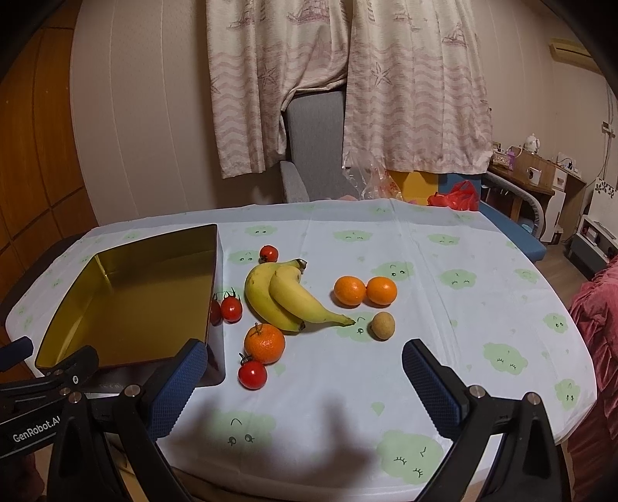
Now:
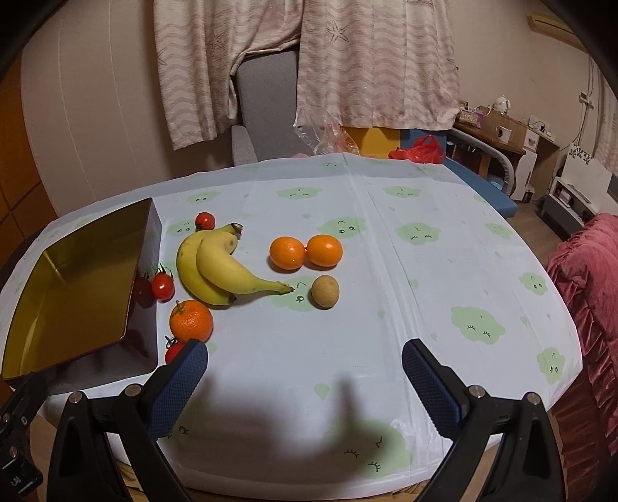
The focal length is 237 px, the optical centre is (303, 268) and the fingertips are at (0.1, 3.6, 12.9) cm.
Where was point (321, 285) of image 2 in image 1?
[380, 320]
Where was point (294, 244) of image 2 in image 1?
[358, 283]
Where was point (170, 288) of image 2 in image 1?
[239, 311]
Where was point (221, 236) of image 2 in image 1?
[290, 270]
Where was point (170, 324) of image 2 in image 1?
[245, 343]
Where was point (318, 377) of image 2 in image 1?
[375, 397]
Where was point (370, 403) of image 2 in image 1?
[417, 420]
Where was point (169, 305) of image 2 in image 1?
[238, 326]
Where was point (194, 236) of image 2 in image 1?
[263, 266]
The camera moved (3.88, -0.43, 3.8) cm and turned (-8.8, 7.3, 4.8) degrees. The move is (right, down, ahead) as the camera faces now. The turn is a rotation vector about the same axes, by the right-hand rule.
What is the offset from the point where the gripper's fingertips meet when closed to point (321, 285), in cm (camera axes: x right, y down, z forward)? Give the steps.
Same point in image 1: (380, 320)
Lens distortion: too large to triangulate
Estimated depth ≈ 22.5 cm
Right of the camera = (x − centre x) × depth / focal length = (321 − 303) × 22.5 / 237 = 1.7 cm
Down from the camera = (y − centre y) × depth / focal length = (285 − 268) × 22.5 / 237 = 1.6 cm
From the fingertips = (right, down, depth) − fingertips = (1.7, 1.6, 22.5) − (0.1, 3.6, 12.9) = (1.6, -2.0, 9.6) cm
Is that point where the fingertips would close? no
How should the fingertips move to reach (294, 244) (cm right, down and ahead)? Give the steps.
Same point in image 1: (358, 283)
Lens distortion: small
Without the rotation = (358, 283) rotated by (8.8, -7.3, -4.8) degrees = (327, 243)
Shift in x = 327 − 294 = 33 px
Pixels from centre = 327 − 303 = 24 px
Depth = (focal length × move right − pixels from centre × move ahead) / shift = (237 × 3.88 − 24 × 3.8) / 33 = (919.56 − 91.2) / 33 = 828.36 / 33 = 25.1 cm
Right of the camera = (x − centre x) × depth / focal length = (294 − 303) × 25.1 / 237 = -1.0 cm
Down from the camera = (y − centre y) × depth / focal length = (244 − 268) × 25.1 / 237 = -2.5 cm
From the fingertips = (right, down, depth) − fingertips = (-1.0, -2.5, 25.1) − (0.1, 3.6, 12.9) = (-1.1, -6.1, 12.2) cm
Is that point where the fingertips would close? no
